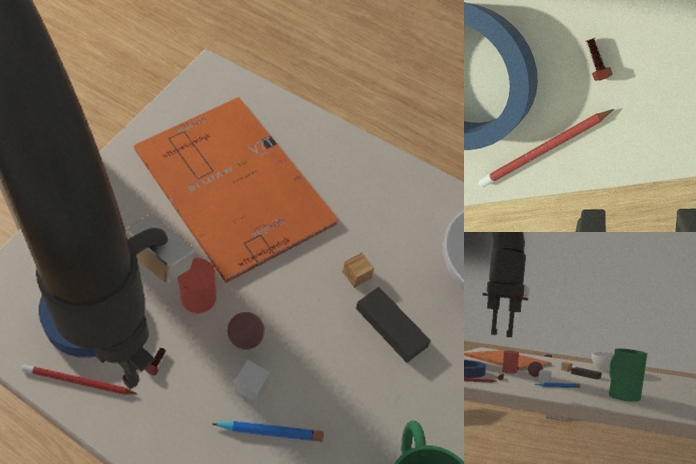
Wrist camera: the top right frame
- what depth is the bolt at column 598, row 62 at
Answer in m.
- 0.190 metres
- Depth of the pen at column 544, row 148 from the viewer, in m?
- 0.216 metres
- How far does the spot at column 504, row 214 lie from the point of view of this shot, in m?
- 1.039 metres
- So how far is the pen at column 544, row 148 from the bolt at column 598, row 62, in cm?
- 8.0 centimetres
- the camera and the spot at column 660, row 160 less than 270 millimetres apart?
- yep
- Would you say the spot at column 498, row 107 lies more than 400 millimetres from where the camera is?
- nope
